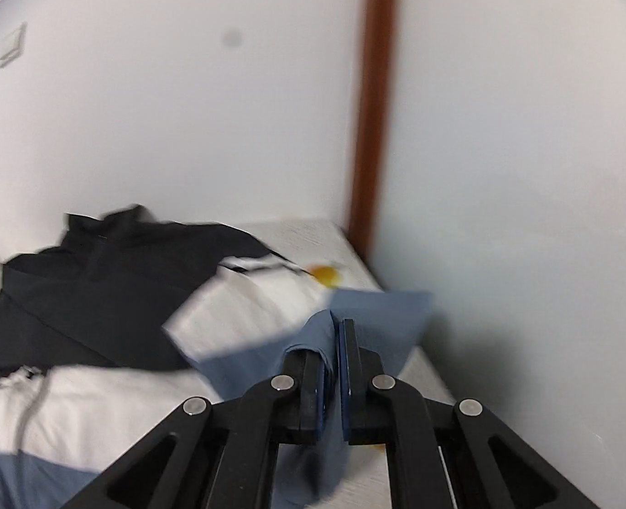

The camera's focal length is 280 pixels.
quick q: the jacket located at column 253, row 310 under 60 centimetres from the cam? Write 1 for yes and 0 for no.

1

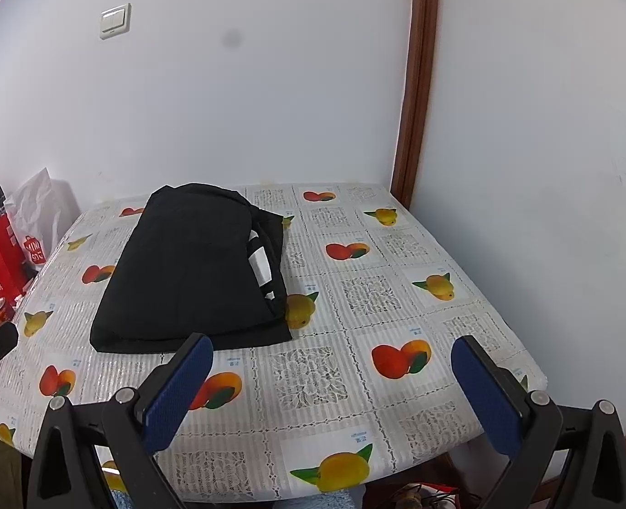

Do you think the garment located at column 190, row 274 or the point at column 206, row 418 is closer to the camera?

the point at column 206, row 418

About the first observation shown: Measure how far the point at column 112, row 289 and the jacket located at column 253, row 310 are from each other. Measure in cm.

~25.6 centimetres

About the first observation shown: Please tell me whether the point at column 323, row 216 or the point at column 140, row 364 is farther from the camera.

the point at column 323, row 216

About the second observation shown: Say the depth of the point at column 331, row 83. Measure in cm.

~63.8 centimetres

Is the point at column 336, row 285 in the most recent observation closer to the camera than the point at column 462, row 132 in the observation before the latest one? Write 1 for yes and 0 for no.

0

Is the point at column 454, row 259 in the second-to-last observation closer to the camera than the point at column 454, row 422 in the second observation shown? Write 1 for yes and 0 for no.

0

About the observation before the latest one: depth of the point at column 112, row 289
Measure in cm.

~35.9 centimetres

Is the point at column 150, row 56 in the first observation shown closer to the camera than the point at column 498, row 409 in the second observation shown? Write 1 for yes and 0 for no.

0

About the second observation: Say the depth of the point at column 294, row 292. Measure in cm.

~43.5 centimetres

